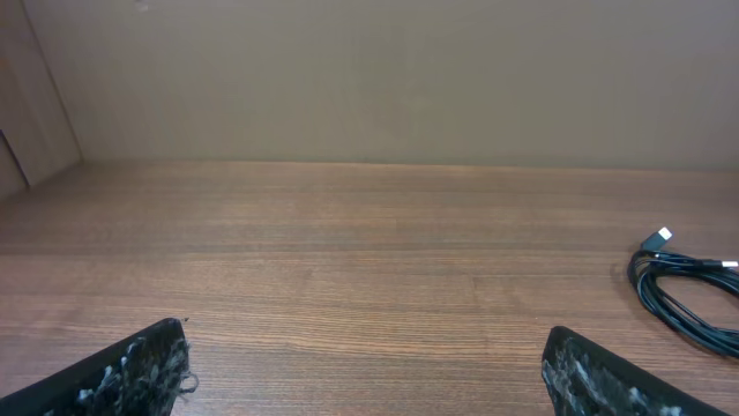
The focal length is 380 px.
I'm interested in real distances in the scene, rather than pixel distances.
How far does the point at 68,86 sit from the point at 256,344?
58.2 cm

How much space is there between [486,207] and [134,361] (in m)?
0.470

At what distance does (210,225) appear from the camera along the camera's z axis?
0.463 meters

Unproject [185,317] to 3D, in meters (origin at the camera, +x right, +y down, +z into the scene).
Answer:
(-0.165, 0.096, 0.332)

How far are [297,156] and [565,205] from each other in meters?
0.420

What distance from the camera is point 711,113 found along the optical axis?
22.23 inches

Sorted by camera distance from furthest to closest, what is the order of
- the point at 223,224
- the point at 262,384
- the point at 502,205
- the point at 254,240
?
1. the point at 502,205
2. the point at 223,224
3. the point at 254,240
4. the point at 262,384

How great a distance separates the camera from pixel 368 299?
350mm

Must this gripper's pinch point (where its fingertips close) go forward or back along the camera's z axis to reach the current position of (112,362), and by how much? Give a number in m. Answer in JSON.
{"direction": "back", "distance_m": 0.026}

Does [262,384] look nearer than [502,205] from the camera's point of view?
Yes

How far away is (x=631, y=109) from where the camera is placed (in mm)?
569

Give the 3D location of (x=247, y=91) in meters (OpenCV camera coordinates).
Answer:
(-0.194, -0.185, 0.590)

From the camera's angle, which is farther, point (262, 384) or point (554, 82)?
point (554, 82)

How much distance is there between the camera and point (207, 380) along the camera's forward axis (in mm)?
277

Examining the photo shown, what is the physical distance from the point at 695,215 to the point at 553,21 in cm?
31.8

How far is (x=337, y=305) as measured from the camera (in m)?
0.343

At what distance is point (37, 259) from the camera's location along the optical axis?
406 millimetres

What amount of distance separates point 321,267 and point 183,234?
0.610 ft

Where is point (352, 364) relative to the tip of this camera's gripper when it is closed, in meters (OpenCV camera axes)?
(-0.013, 0.086, 0.193)

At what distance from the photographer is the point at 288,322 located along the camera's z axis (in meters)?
0.325

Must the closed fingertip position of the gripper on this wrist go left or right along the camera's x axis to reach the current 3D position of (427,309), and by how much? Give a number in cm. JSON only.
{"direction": "right", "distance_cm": 5.3}

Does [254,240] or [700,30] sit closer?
[254,240]

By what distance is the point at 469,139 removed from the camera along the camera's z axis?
60.8 centimetres

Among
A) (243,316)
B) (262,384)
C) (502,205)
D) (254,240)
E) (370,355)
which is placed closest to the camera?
(262,384)

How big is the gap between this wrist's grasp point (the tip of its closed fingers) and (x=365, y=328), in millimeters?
234

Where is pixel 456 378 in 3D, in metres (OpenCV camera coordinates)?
(0.064, 0.126, 0.277)

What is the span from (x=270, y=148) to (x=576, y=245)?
0.479 meters
